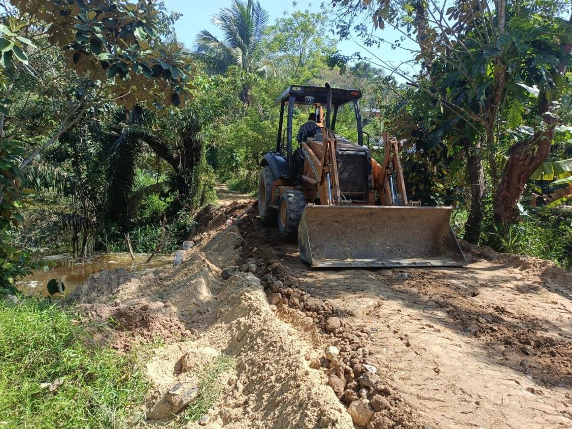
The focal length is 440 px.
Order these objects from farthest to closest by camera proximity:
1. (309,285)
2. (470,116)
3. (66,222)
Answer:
(66,222) → (470,116) → (309,285)

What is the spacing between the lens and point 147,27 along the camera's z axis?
5340 mm

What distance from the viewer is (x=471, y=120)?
7.71 metres

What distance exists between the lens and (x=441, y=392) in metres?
2.87

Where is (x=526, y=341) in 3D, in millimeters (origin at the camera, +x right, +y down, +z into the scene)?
(2004, 1061, 3680)

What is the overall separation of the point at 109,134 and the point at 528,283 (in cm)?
1067

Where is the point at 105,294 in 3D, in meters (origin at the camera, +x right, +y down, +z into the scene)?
(-2.39, 1.06, 5.87)

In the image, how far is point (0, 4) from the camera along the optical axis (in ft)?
17.9

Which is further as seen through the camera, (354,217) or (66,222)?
(66,222)

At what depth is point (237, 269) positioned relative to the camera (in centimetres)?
644

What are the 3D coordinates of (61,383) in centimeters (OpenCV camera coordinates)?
(-190, 142, 373)

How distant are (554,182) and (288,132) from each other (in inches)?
174

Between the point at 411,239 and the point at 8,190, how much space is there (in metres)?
5.36

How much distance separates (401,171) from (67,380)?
16.1ft

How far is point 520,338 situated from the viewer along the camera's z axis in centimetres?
374

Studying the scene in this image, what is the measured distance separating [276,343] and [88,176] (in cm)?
968

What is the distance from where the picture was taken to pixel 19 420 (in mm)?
3398

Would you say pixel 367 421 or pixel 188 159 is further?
pixel 188 159

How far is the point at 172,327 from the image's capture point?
15.1ft

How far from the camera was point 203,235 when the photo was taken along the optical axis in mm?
10734

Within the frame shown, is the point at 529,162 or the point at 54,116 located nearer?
the point at 529,162

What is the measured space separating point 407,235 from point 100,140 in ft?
29.6

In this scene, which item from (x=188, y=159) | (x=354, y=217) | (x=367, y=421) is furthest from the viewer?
(x=188, y=159)
